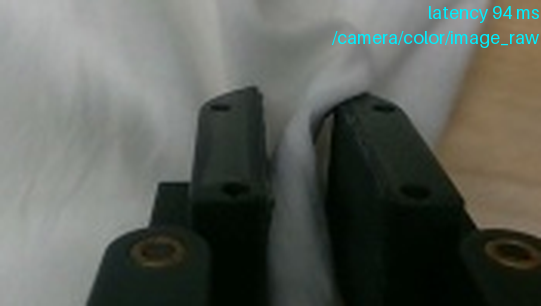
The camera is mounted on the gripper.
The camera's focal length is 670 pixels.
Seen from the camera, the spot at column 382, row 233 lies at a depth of 72mm.
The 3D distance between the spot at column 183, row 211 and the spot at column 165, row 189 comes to 5mm.
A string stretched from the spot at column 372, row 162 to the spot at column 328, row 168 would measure 14mm.
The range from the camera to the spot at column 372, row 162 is 77mm.
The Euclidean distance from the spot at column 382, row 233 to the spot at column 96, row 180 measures 43mm.
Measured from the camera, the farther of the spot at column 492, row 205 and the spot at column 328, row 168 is the spot at column 492, row 205.
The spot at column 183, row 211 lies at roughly 80mm from the camera.
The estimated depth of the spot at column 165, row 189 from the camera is 83mm.
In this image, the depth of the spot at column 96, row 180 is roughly 95mm.
